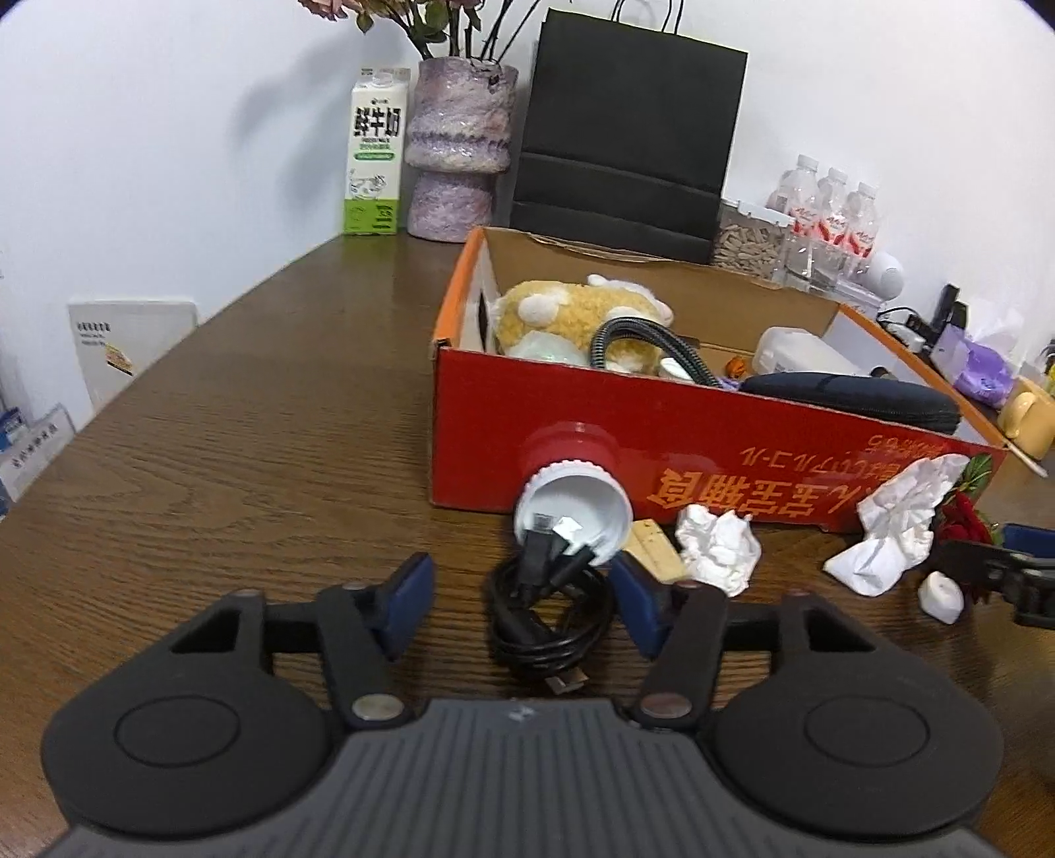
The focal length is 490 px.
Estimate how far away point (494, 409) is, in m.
0.167
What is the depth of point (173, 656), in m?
0.060
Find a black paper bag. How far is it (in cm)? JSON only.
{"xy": [627, 132], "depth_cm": 50.0}
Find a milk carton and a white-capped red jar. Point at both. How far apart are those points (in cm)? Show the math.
Milk carton: pixel (376, 172), depth ≈ 54.6 cm
White-capped red jar: pixel (572, 502), depth ≈ 17.2 cm
Offset across the image ≈ 42.1 cm
Depth offset = 54.6 - 17.2 = 37.4 cm
Distance = sqrt(offset across the image^2 + depth offset^2) = sqrt(42.1^2 + 37.4^2) = 56.3 cm
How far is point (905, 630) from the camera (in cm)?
16.7
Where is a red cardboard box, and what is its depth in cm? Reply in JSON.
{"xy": [660, 436], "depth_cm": 17.4}
